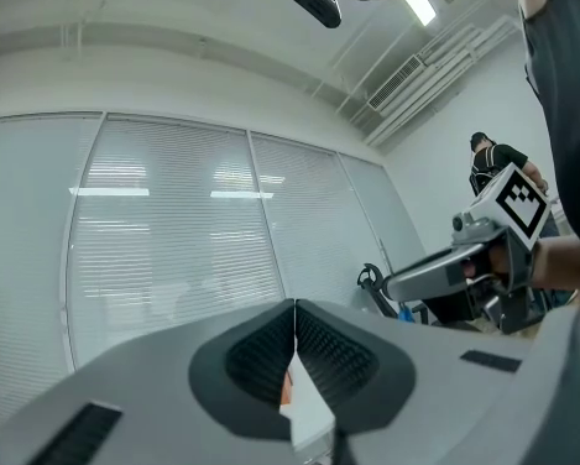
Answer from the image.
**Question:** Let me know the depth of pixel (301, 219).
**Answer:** 1.324 meters

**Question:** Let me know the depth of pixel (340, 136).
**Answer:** 2.188 meters

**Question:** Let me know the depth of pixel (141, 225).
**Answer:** 0.810 meters

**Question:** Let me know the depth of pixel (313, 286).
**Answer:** 1.168 meters

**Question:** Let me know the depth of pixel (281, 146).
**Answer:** 1.522 meters

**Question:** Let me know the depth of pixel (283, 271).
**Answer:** 1.107 meters

